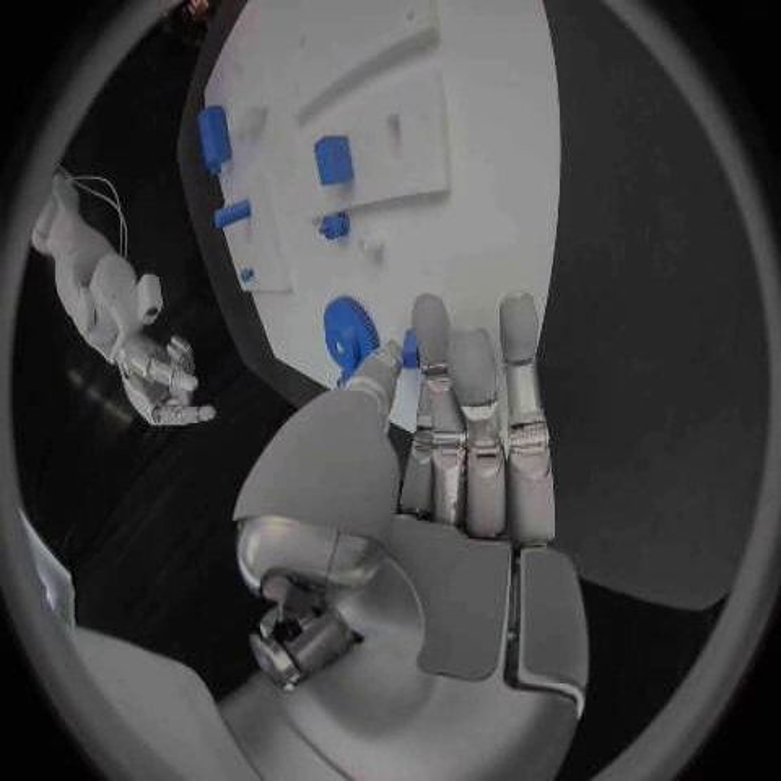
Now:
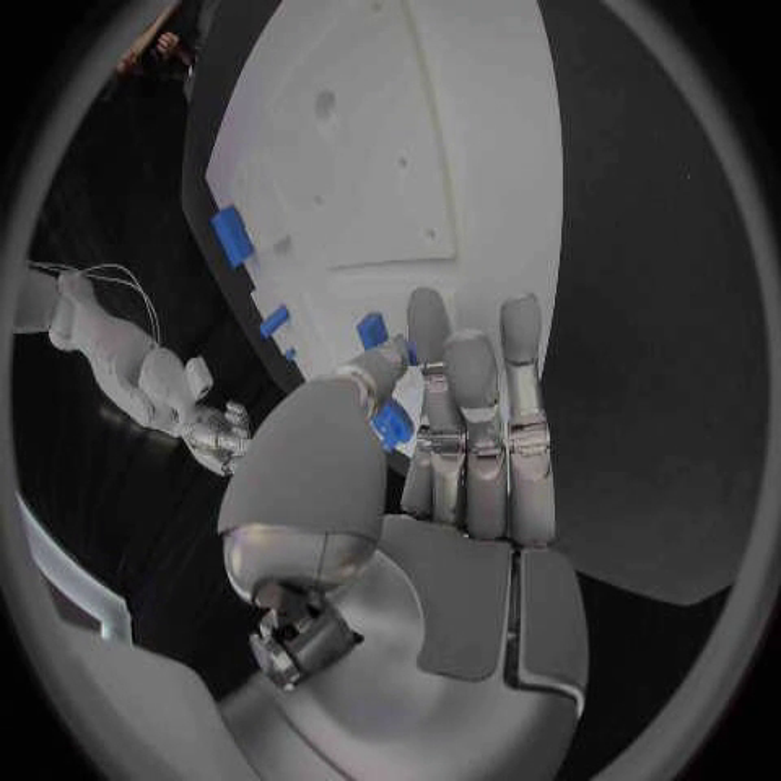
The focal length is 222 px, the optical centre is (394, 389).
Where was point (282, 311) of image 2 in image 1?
[243, 204]
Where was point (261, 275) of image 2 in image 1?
[233, 189]
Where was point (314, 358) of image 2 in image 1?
[271, 275]
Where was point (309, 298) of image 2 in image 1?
[275, 186]
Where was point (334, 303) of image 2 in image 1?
[299, 177]
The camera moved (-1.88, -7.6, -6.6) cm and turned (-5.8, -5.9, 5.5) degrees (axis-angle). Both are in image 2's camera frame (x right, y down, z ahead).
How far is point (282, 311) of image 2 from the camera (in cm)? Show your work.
Match in image 1: (243, 204)
Lens distortion: too large to triangulate
Estimated depth ≈ 22.8 cm
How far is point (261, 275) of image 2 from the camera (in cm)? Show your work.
Match in image 1: (233, 189)
Lens distortion: too large to triangulate
Estimated depth ≈ 25.6 cm
